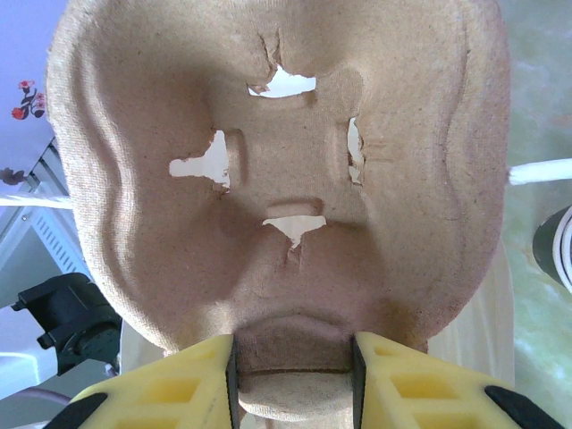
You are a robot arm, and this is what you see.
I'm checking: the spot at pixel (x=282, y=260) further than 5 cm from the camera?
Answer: Yes
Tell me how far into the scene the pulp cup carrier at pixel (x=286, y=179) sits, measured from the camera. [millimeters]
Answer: 111 mm
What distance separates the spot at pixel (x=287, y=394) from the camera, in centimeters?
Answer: 8.8 cm
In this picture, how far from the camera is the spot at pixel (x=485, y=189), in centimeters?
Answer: 7.8 cm
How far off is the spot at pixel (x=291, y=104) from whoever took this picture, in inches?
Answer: 4.1 in
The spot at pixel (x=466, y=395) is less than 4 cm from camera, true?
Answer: No
